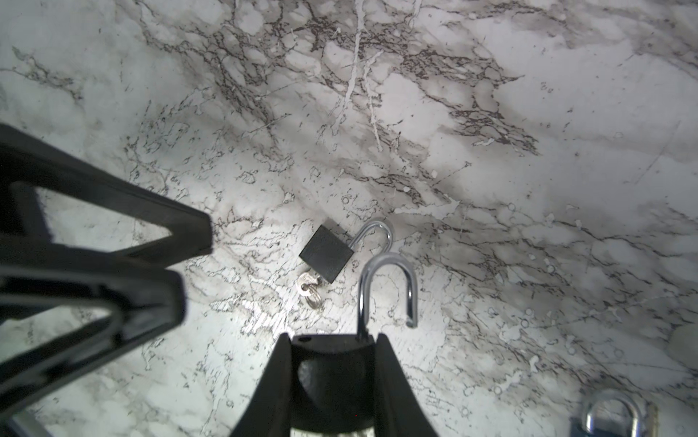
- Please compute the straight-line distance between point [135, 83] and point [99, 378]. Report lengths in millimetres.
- 240 millimetres.
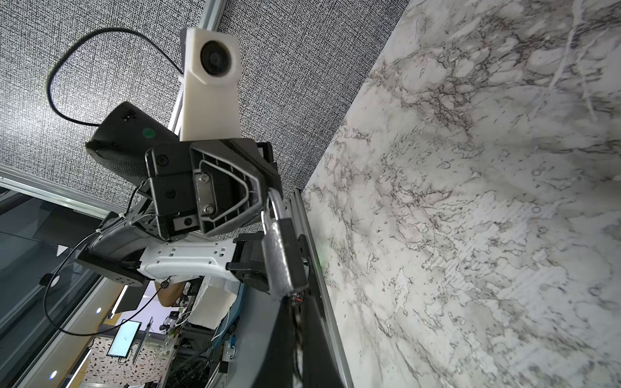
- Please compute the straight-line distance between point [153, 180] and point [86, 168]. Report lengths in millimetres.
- 682 millimetres.
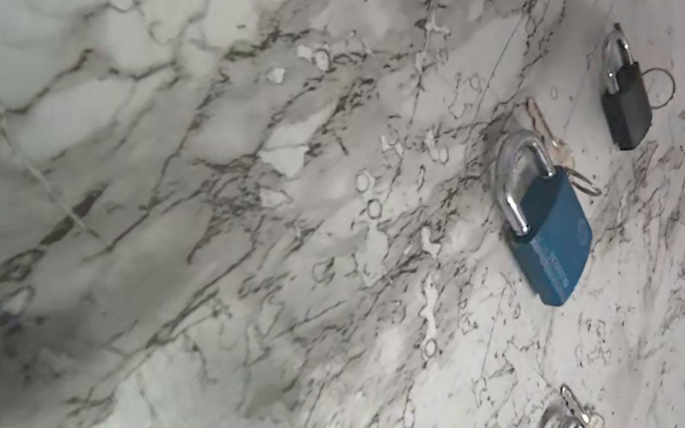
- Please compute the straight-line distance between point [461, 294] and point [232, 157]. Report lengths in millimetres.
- 91 millimetres.
